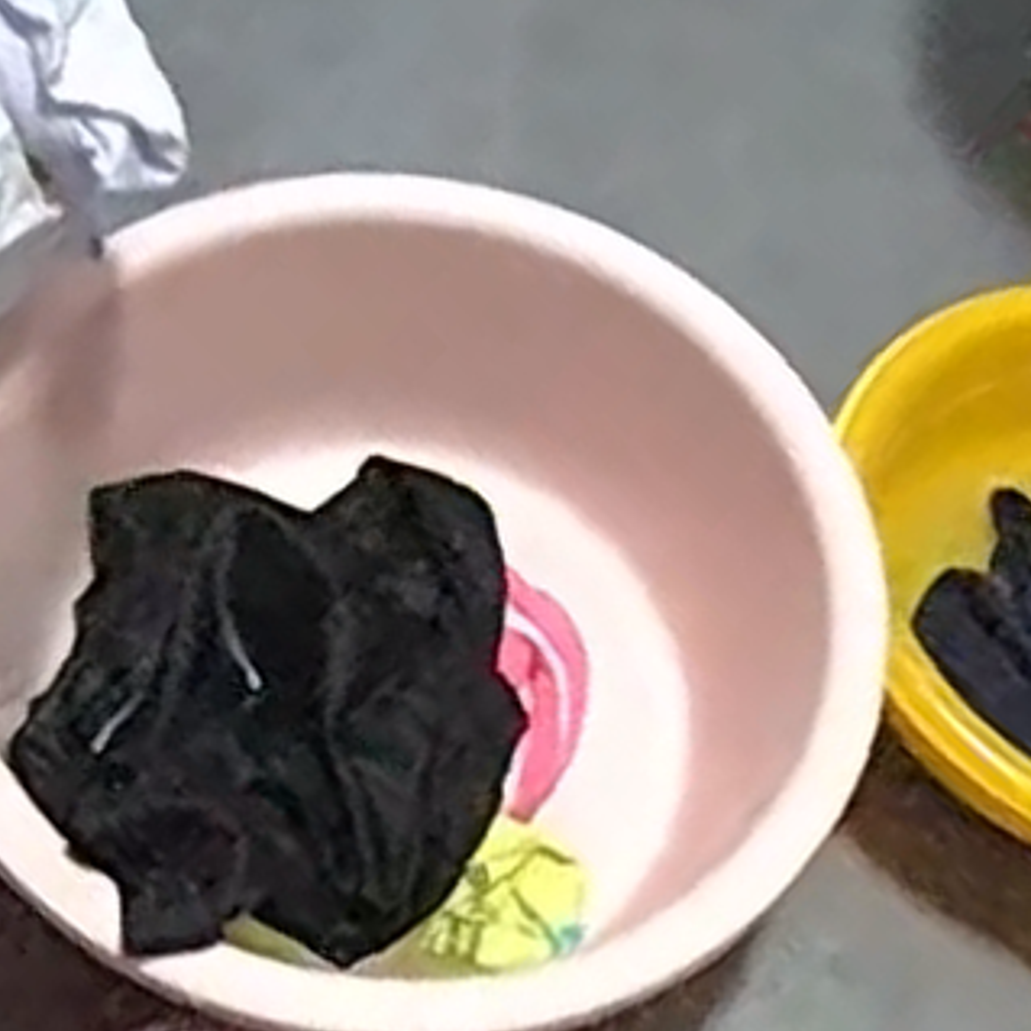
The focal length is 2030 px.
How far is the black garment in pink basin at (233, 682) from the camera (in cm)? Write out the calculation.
Edge pixels: (12, 734), (522, 731)
Physical size ≈ 21.2 cm
Size in pixels = sqrt((522 - 12)^2 + (734 - 731)^2) = 510 px
Distance from the camera = focal length * physical size / size in pixels = 2030 * 21.2 / 510 = 84.4 cm
